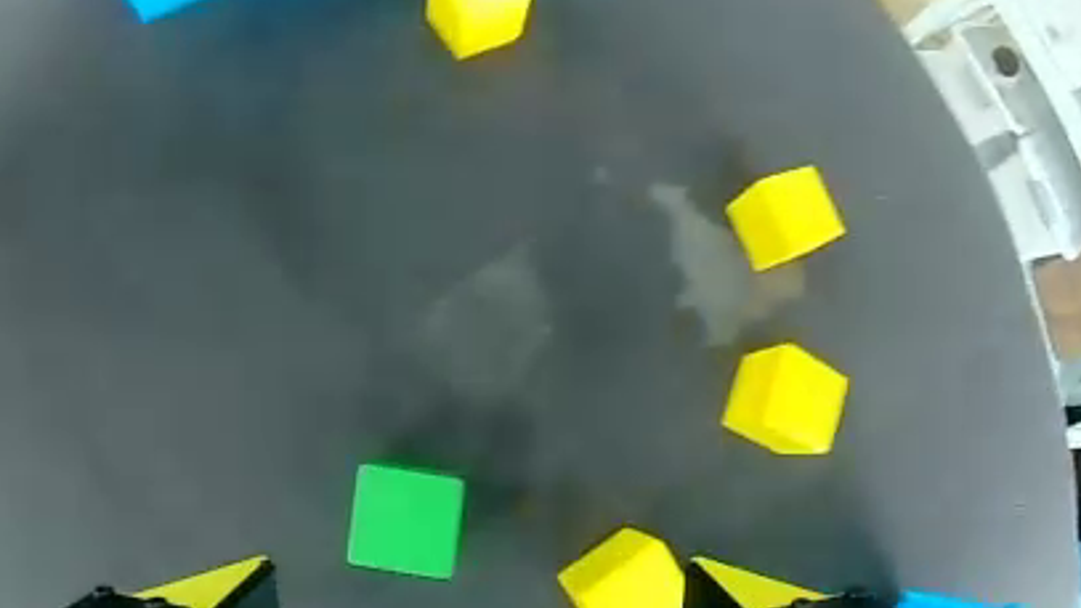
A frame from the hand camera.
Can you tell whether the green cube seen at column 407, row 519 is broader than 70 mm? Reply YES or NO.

NO.

